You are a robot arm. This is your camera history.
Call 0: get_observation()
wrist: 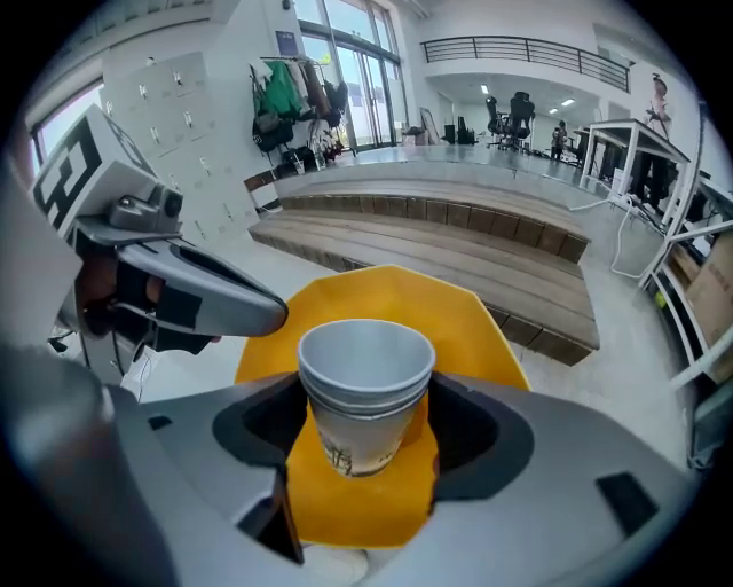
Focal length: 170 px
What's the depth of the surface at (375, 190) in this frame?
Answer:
77.1 cm
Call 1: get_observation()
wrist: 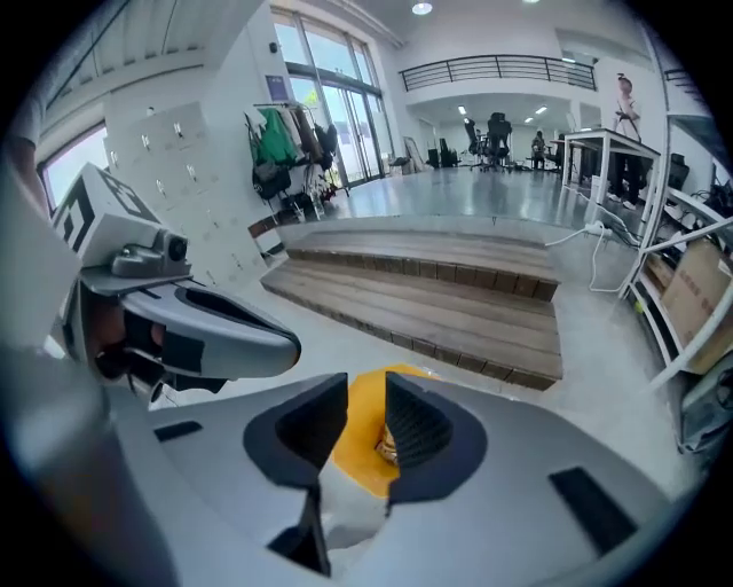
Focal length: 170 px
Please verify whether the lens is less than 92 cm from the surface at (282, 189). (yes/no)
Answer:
no
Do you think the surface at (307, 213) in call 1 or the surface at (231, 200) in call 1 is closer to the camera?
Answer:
the surface at (231, 200) in call 1
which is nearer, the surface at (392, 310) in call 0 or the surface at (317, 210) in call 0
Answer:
the surface at (392, 310) in call 0
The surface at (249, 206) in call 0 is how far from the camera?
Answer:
137.1 cm
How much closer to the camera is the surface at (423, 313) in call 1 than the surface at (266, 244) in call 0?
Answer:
38.8 cm
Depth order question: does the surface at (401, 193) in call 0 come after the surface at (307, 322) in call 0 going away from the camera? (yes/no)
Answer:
yes
